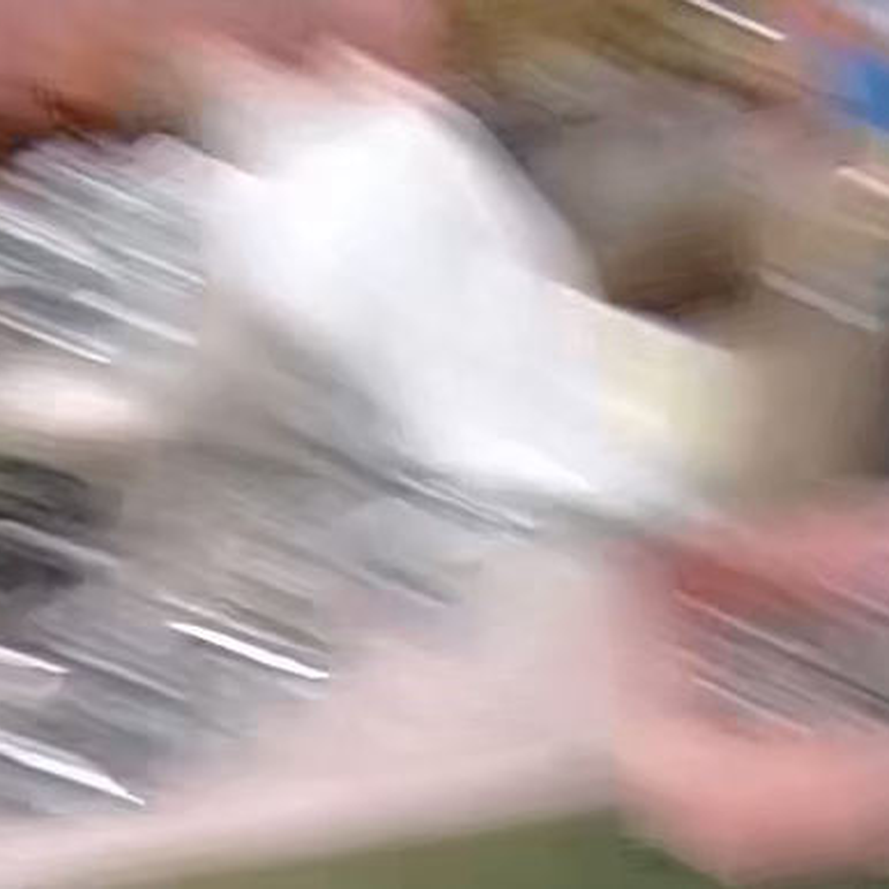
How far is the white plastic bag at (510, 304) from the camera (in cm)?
63.7
